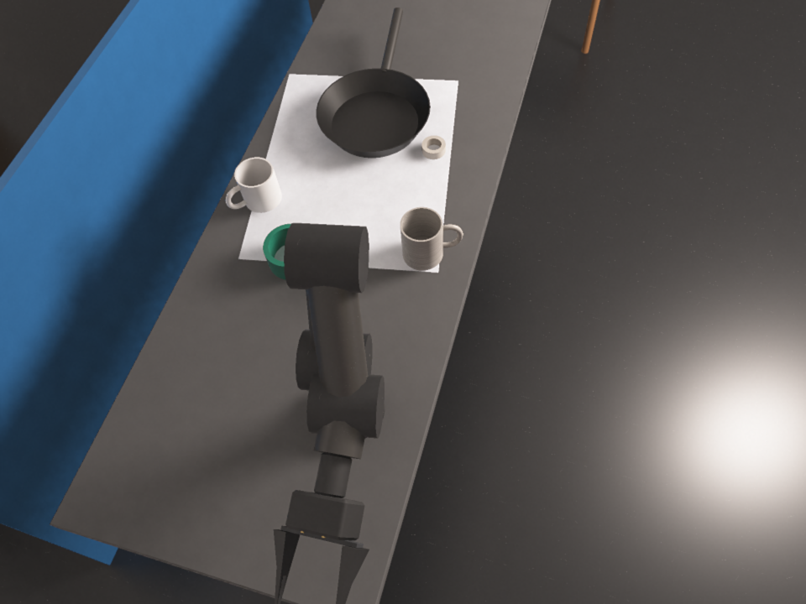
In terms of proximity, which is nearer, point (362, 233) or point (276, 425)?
point (362, 233)

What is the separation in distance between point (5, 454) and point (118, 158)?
0.663 metres

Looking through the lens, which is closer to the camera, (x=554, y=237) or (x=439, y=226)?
(x=439, y=226)

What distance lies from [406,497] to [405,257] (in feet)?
1.426

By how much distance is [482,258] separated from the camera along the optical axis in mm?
2308

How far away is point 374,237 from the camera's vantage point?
4.342 ft

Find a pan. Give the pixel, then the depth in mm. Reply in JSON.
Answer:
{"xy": [374, 106], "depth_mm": 1491}

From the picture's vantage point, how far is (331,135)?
1439 millimetres

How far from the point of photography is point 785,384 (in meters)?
2.032

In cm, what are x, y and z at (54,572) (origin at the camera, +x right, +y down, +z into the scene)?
(-95.3, 74.0, 187.5)

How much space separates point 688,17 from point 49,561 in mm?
3026

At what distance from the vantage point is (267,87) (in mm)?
2161

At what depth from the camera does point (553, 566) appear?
5.956 ft

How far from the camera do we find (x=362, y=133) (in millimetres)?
1454

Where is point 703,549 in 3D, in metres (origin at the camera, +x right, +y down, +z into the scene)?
(0.795, 0.657, 1.817)

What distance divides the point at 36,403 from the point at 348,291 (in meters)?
0.924

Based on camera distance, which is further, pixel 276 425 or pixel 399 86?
pixel 399 86

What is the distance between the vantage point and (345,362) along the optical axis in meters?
0.903
